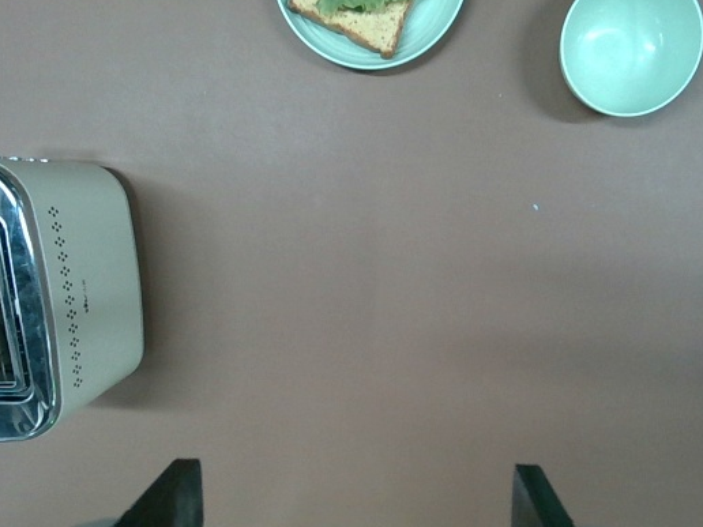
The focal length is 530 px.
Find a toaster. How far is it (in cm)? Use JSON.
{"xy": [47, 293], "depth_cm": 44.9}
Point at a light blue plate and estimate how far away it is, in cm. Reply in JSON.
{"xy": [436, 7], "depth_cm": 53.9}
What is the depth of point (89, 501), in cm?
67.9
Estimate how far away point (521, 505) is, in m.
0.139
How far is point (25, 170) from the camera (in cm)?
45.4
